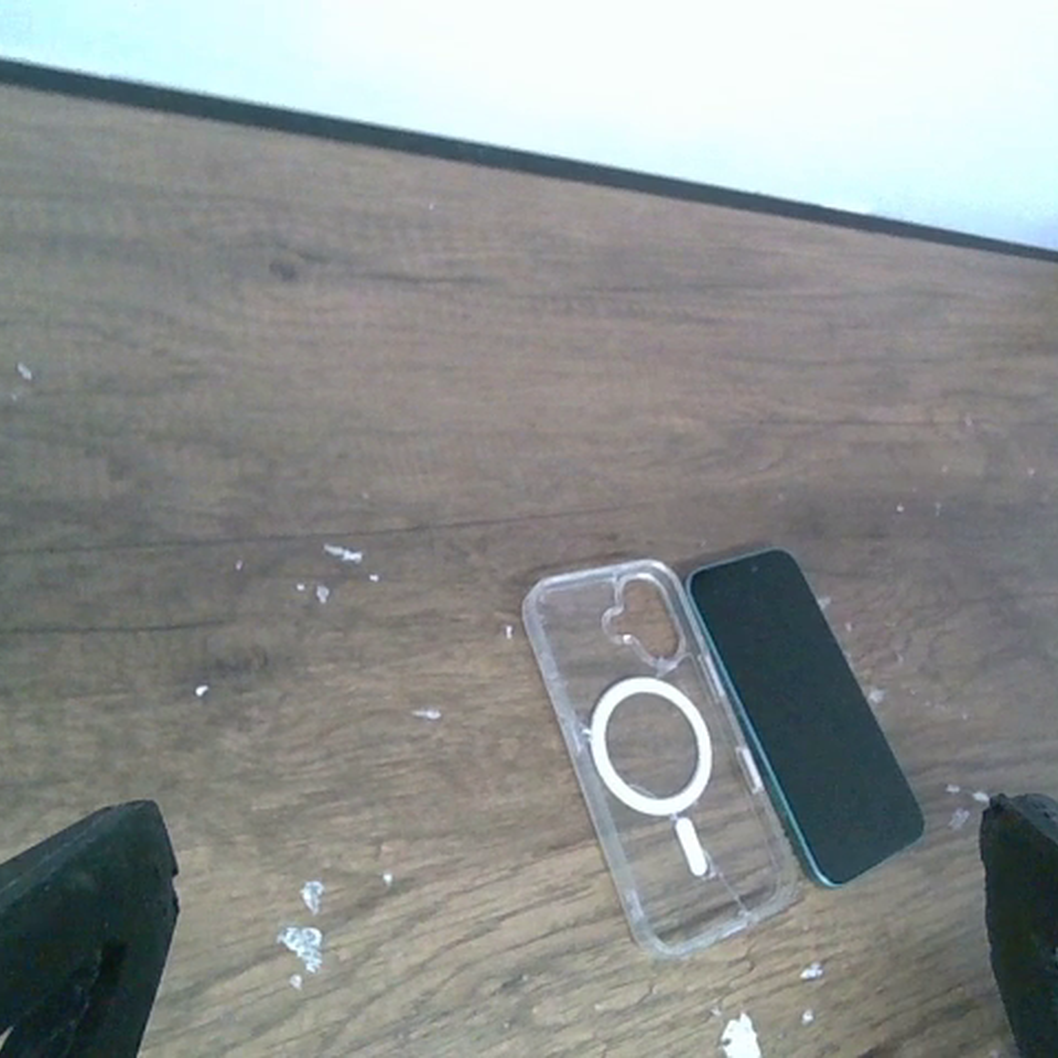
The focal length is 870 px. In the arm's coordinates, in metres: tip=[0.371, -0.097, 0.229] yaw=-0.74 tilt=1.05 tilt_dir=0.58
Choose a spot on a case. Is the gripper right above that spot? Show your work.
Case: pixel (699, 858)
Where the gripper would land: (290, 997)
Error right in the image ≈ 0.148 m
Error up in the image ≈ 0.053 m
Image right, in the arm's axes = (cos(yaw), sin(yaw)) = (cos(-0.74), sin(-0.74)) = (0.738, -0.674)
Image up, in the arm's axes = (-sin(yaw), cos(yaw)) = (0.674, 0.738)
Move = error right × image right + error up × image up = 0.148 × (0.738, -0.674) + 0.053 × (0.674, 0.738) = (0.145, -0.061) m
New position = tip + move = (0.371, -0.097) + (0.145, -0.061) = (0.516, -0.158) m
Distance to move = √(0.145² + (-0.061)²) = 0.157 m
Lined up (within 0.02 m)? 0.157 ≥ 0.02, so no
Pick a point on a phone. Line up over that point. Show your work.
Phone: pixel (847, 803)
Where the gripper would land: (290, 997)
Error right in the image ≈ 0.220 m
Error up in the image ≈ 0.081 m
Image right, in the arm's axes = (cos(yaw), sin(yaw)) = (cos(-0.74), sin(-0.74)) = (0.738, -0.674)
Image up, in the arm's axes = (-sin(yaw), cos(yaw)) = (0.674, 0.738)
Move = error right × image right + error up × image up = 0.220 × (0.738, -0.674) + 0.081 × (0.674, 0.738) = (0.217, -0.089) m
New position = tip + move = (0.371, -0.097) + (0.217, -0.089) = (0.588, -0.186) m
Distance to move = √(0.217² + (-0.089)²) = 0.235 m
Already lined up (within 0.02 m)? 0.235 ≥ 0.02, so no
